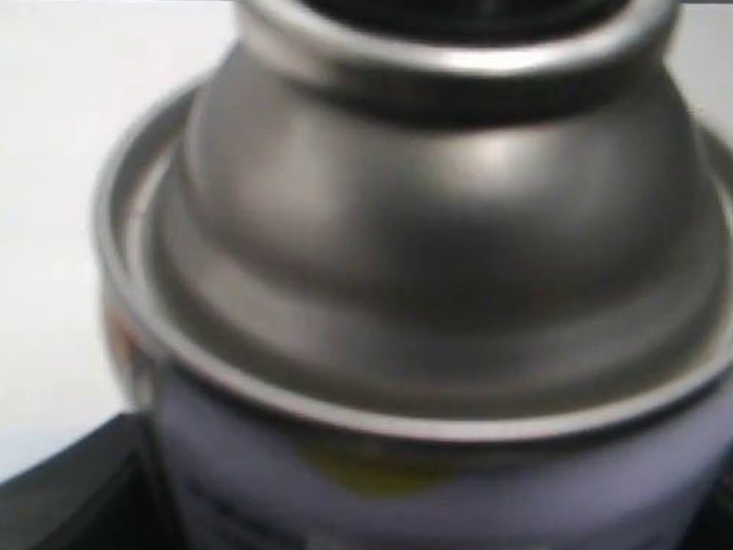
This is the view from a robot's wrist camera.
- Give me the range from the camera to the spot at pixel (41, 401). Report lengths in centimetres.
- roughly 31.9 centimetres
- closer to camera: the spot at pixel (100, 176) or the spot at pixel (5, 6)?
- the spot at pixel (100, 176)
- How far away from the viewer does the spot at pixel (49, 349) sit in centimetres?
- roughly 33.5 centimetres
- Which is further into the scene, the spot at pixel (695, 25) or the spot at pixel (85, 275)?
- the spot at pixel (695, 25)
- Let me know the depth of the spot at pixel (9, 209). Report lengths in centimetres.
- roughly 39.0 centimetres
